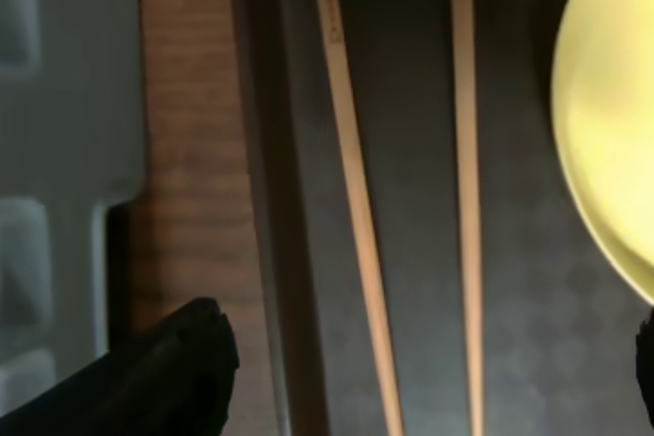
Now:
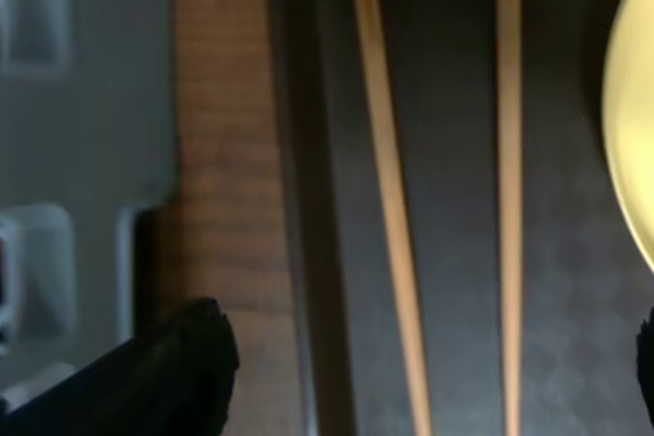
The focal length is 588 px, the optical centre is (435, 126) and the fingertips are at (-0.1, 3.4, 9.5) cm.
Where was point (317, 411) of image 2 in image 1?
[288, 394]
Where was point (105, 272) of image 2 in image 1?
[79, 264]
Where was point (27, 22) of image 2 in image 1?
out of view
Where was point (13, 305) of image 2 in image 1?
out of view
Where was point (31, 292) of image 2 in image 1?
[8, 284]
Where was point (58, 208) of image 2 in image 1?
[34, 201]
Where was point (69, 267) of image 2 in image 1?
[45, 259]
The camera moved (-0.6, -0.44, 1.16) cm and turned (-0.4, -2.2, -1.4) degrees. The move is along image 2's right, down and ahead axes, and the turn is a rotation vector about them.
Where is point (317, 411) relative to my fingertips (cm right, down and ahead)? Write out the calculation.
Same point in image 1: (288, 394)
Lens distortion: small
Corrected for the turn = (288, 394) rotated by (0.4, 2.2, 1.4) degrees = (306, 383)
Disparity in y = 383 - 411 = -28 px
Pixels from centre = 383 - 126 = 257 px
Depth = (focal length · move down - pixels from centre · move ahead) / disparity = (588 · (-0.44) - 257 · 1.16) / (-28) = (-258.72 - 298.12) / (-28) = -556.84 / (-28) = 19.9 cm
Right of the camera = (x - centre x) · depth / focal length = (317 - 435) · 19.9 / 588 = -4.0 cm
Down from the camera = (y - centre y) · depth / focal length = (411 - 126) · 19.9 / 588 = 9.6 cm
Offset = (right, down, depth) - fingertips = (-4.0, 9.6, 19.9) - (-0.1, 3.4, 9.5) = (-3.9, 6.2, 10.4) cm
Would the fingertips close on that exact spot? no
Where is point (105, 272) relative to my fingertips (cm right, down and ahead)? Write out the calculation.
Same point in image 1: (79, 264)
Lens distortion: small
Corrected for the turn = (79, 264) rotated by (0.4, 2.2, 1.4) degrees = (107, 248)
Disparity in y = 248 - 272 = -24 px
Pixels from centre = 248 - 126 = 122 px
Depth = (focal length · move down - pixels from centre · move ahead) / disparity = (588 · (-0.44) - 122 · 1.16) / (-24) = (-258.72 - 141.52) / (-24) = -400.24 / (-24) = 16.7 cm
Right of the camera = (x - centre x) · depth / focal length = (105 - 435) · 16.7 / 588 = -9.4 cm
Down from the camera = (y - centre y) · depth / focal length = (272 - 126) · 16.7 / 588 = 4.1 cm
Offset = (right, down, depth) - fingertips = (-9.4, 4.1, 16.7) - (-0.1, 3.4, 9.5) = (-9.3, 0.7, 7.2) cm
Would the fingertips close on that exact spot? no
